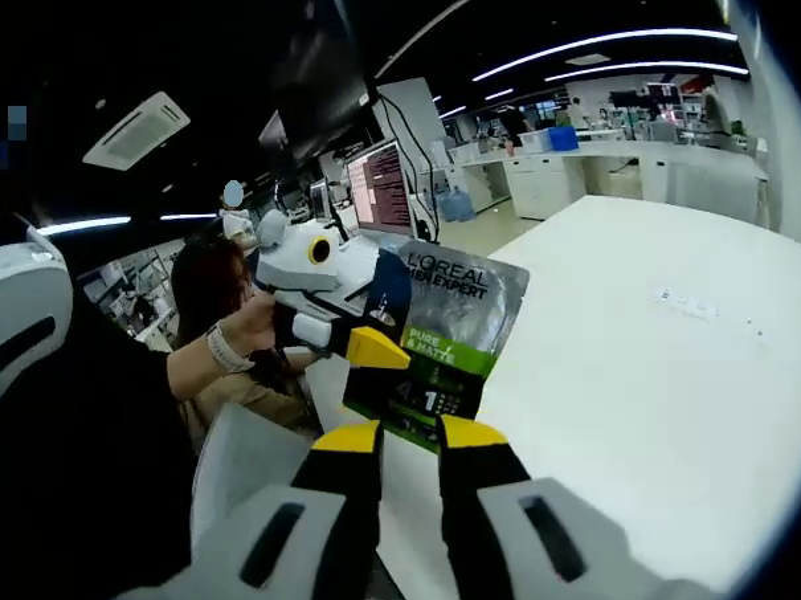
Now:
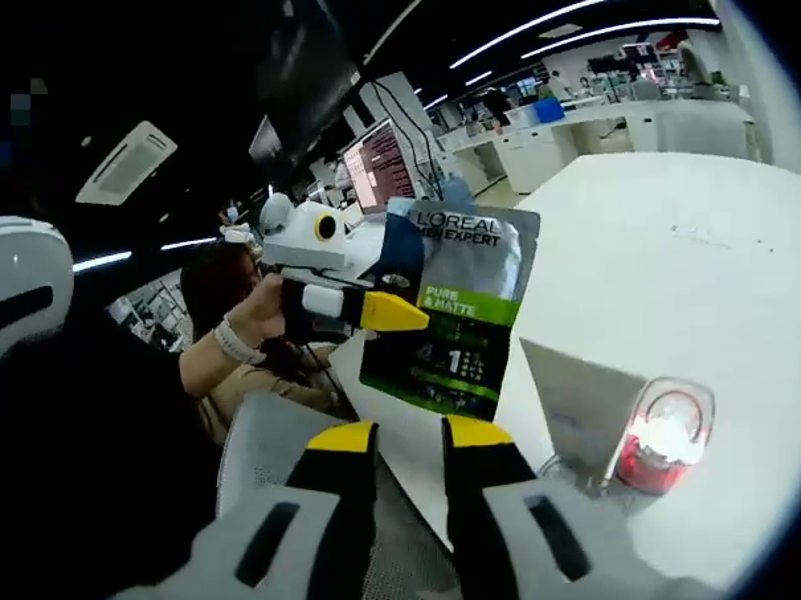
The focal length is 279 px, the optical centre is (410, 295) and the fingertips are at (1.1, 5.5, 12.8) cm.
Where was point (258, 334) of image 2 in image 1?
[249, 345]
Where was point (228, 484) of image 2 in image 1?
[202, 495]
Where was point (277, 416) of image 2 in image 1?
[250, 431]
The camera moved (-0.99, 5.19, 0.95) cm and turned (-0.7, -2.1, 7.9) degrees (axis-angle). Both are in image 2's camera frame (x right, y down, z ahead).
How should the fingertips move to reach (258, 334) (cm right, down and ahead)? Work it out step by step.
Same point in image 1: (249, 345)
Lens distortion: too large to triangulate
Depth ≈ 26.9 cm
Right of the camera ≈ -16.5 cm
Down from the camera ≈ 4.3 cm
Offset = (right, down, depth) - fingertips = (-16.5, 4.3, 26.9) - (1.1, 5.5, 12.8) = (-17.6, -1.2, 14.1) cm
Would closing now pinch that exact spot? no
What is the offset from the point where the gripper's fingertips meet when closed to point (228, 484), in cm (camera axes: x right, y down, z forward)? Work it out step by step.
Same point in image 1: (202, 495)
Lens distortion: too large to triangulate
Depth ≈ 16.3 cm
Right of the camera ≈ -16.1 cm
Down from the camera ≈ 16.7 cm
Offset = (right, down, depth) - fingertips = (-16.1, 16.7, 16.3) - (1.1, 5.5, 12.8) = (-17.2, 11.2, 3.5) cm
Would closing now pinch that exact spot? no
